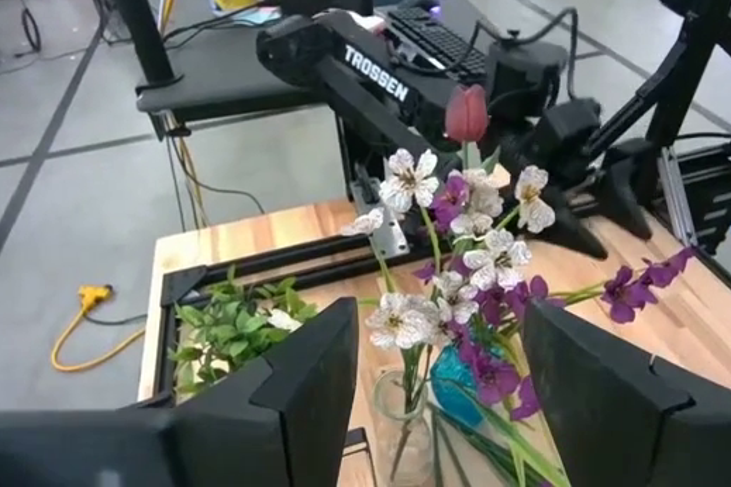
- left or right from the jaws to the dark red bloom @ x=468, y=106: right
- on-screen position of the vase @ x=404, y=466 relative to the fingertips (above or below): below
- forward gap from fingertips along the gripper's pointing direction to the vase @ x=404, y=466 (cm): 26.5
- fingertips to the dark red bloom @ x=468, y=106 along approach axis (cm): 39.3
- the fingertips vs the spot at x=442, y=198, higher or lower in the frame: lower
